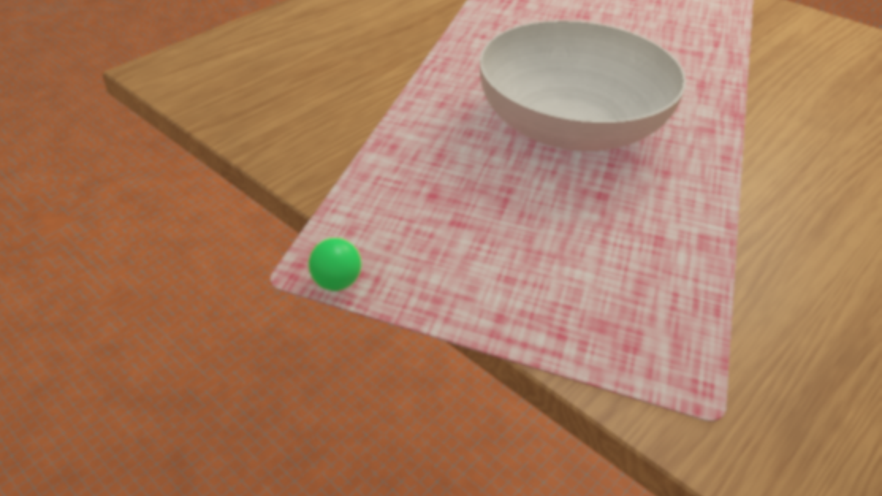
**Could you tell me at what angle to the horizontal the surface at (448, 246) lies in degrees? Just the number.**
0

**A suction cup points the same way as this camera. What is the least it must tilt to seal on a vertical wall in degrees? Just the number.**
43

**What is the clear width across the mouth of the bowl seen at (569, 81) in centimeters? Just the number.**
18

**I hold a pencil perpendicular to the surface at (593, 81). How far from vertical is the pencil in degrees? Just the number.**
34

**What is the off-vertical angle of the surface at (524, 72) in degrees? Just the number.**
49

